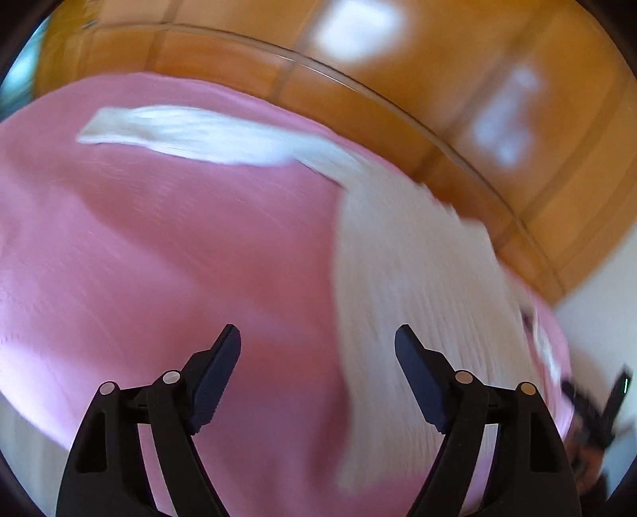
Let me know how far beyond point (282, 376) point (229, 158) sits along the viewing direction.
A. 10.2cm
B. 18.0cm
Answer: A
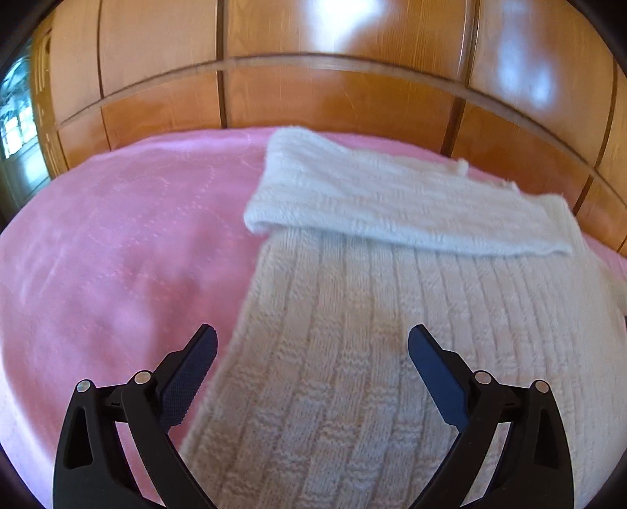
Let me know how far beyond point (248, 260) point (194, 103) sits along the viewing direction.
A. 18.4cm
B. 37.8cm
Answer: A
